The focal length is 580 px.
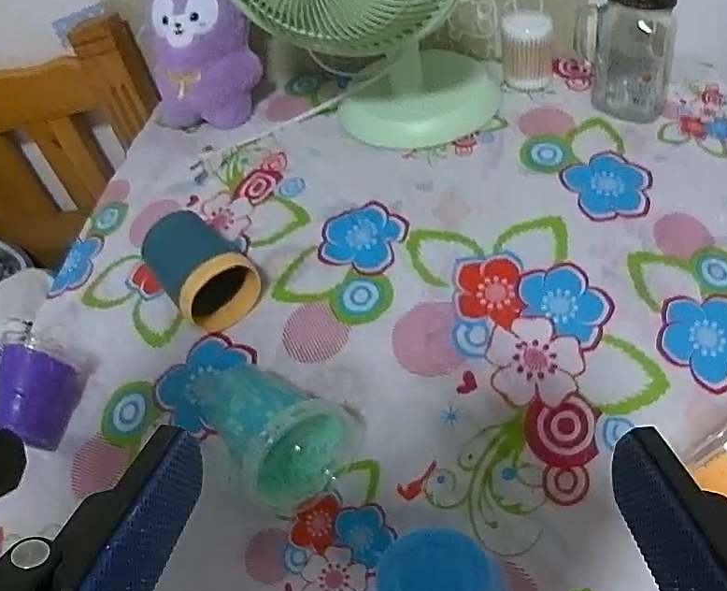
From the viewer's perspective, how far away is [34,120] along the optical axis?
0.74m

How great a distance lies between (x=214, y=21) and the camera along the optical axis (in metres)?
0.56

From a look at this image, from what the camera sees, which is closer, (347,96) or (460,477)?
(460,477)

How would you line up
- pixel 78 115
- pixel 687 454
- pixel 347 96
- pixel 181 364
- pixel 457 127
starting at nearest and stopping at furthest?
pixel 687 454 → pixel 181 364 → pixel 457 127 → pixel 347 96 → pixel 78 115

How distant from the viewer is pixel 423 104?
1.849 ft

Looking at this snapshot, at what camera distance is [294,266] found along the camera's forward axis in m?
0.48

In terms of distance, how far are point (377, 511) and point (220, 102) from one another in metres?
0.48

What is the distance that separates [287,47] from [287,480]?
53.5cm

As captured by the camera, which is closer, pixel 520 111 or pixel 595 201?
pixel 595 201

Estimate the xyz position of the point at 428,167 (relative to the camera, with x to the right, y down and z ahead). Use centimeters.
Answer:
(6.0, -12.0, 53.0)

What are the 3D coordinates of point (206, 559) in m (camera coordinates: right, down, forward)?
(-0.105, 0.172, 0.340)

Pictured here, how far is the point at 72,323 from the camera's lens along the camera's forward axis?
1.631ft

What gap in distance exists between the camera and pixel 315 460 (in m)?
0.35

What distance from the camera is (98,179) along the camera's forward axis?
83.4 cm

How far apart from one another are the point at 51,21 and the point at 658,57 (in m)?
0.76

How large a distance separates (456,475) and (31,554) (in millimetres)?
302

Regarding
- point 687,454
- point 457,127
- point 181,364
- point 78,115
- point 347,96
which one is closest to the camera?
point 687,454

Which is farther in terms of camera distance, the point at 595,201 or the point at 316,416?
the point at 595,201

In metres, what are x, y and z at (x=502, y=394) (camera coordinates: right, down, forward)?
(0.092, 0.066, 0.374)

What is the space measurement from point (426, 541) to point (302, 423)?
12.4 centimetres

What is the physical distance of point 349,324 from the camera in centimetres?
43.4

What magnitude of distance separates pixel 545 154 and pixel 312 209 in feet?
0.74

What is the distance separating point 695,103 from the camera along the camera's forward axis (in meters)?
0.53
